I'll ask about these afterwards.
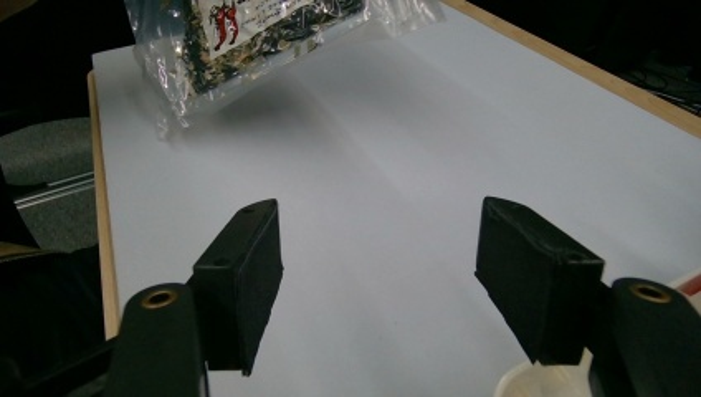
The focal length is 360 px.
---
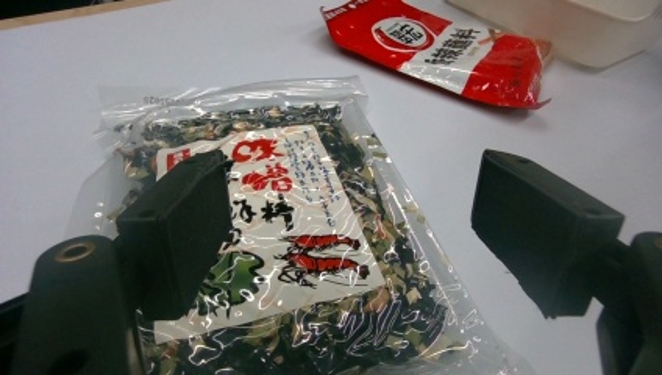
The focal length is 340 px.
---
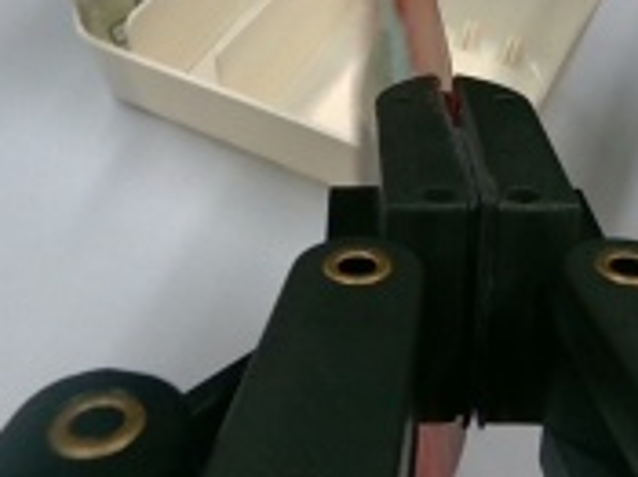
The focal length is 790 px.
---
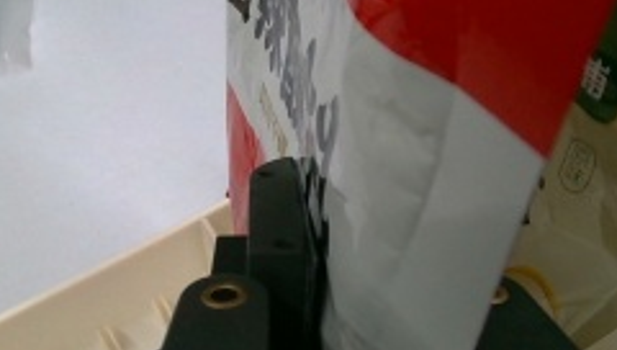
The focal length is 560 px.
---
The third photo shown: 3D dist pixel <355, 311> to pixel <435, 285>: 18mm.
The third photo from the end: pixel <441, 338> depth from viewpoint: 147mm.
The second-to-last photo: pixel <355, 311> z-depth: 71mm.
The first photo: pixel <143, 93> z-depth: 395mm.
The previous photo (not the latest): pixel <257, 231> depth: 372mm.
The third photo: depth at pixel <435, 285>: 86mm.
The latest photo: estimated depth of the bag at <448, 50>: 46mm.
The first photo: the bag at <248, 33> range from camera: 294mm.
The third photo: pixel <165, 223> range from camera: 376mm.
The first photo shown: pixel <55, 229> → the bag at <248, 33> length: 1193mm.
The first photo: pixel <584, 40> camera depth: 1374mm.
